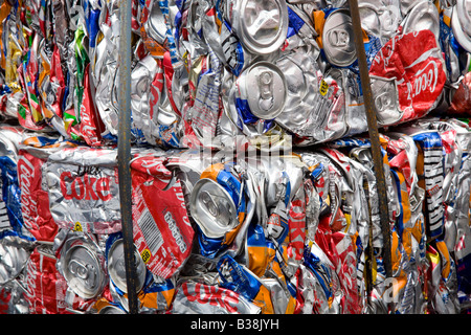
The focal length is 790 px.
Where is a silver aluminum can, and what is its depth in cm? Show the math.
Location: (210, 300)
Opposite edges: (175, 296), (260, 308)
Apparent span = sqrt((260 - 175)^2 + (308 - 296)^2) = 86 px
Actual span ≈ 7.8 cm
Distance = focal length * actual span / apparent span = 790 * 7.8 / 86 = 71.7 cm
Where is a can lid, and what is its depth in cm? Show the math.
Location: (212, 208)
Opposite edges: (200, 179), (224, 233)
Apparent span = sqrt((224 - 200)^2 + (233 - 179)^2) = 59 px
Actual span ≈ 5.3 cm
Distance = focal length * actual span / apparent span = 790 * 5.3 / 59 = 71.0 cm
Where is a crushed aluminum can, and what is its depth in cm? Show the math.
Location: (159, 217)
Opposite edges: (148, 155), (171, 276)
Apparent span = sqrt((171 - 148)^2 + (276 - 155)^2) = 123 px
Actual span ≈ 11.6 cm
Distance = focal length * actual span / apparent span = 790 * 11.6 / 123 = 74.5 cm
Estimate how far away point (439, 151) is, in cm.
81.9
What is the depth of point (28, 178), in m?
0.854
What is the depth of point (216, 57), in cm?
71.0
